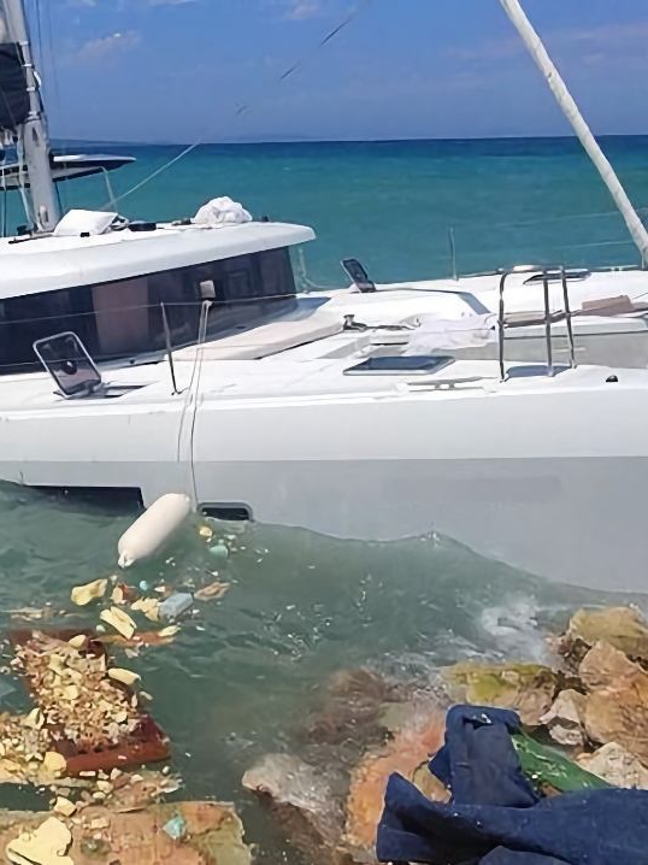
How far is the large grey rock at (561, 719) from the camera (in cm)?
496.5
